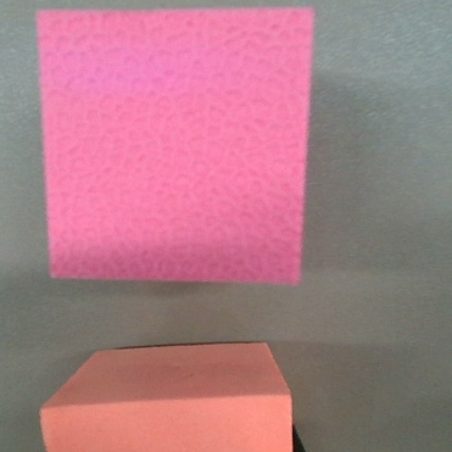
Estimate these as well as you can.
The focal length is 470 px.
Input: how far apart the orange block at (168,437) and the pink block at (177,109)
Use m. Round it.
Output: 0.08 metres
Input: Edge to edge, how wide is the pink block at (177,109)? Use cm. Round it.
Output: 6 centimetres
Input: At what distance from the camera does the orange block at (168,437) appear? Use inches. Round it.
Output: 5 inches
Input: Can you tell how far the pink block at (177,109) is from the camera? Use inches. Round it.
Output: 4 inches
